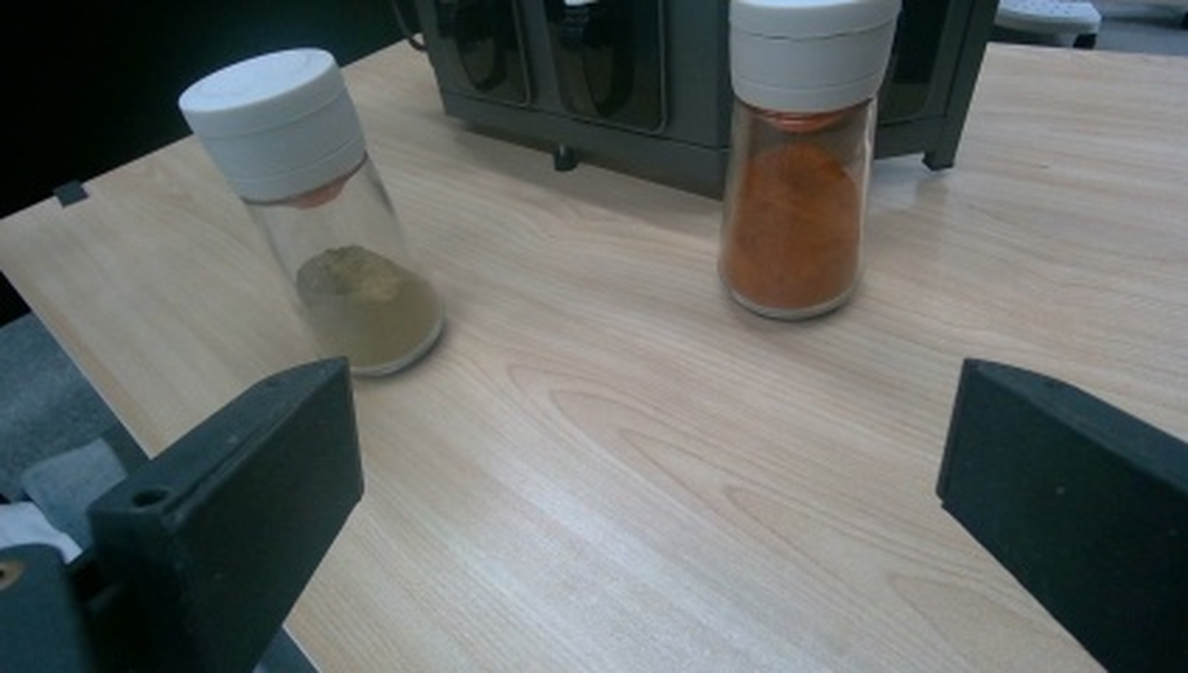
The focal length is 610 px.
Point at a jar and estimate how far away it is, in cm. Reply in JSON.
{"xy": [270, 107], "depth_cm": 21.1}
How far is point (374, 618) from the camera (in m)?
0.22
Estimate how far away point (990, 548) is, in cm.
8.7
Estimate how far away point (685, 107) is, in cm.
33.3
